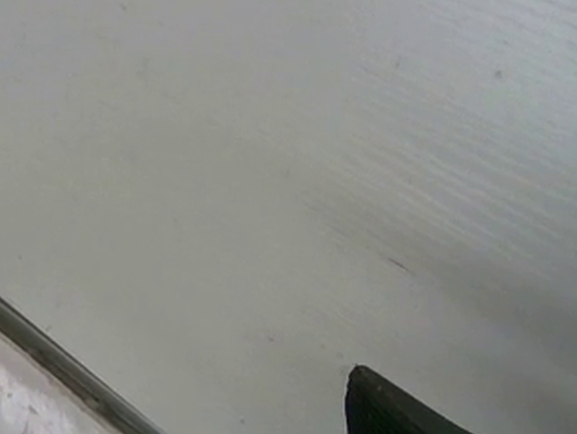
Question: Let me know the depth of pixel 329,82.
Answer: The distance from the camera to pixel 329,82 is 30.2 centimetres.

Question: Estimate the camera's range to pixel 423,198.
Answer: The estimated depth of pixel 423,198 from the camera is 29.0 centimetres.

Question: Which one's further back, pixel 97,157 or pixel 552,187?
Answer: Comparing how far pixel 97,157 and pixel 552,187 are from the camera, the farther is pixel 97,157.

Question: Give me the depth of pixel 218,238.
Answer: As far as I can tell, pixel 218,238 is 34.1 centimetres from the camera.

Question: Report the depth value at pixel 283,340.
Answer: From where the picture was taken, pixel 283,340 is about 33.2 centimetres away.

Question: Give me the range from the camera to pixel 71,311.
Answer: The depth of pixel 71,311 is 40.0 centimetres.

Question: Between pixel 218,238 and pixel 283,340, how far is it?
Answer: The distance from pixel 283,340 to pixel 218,238 is 5.7 centimetres.

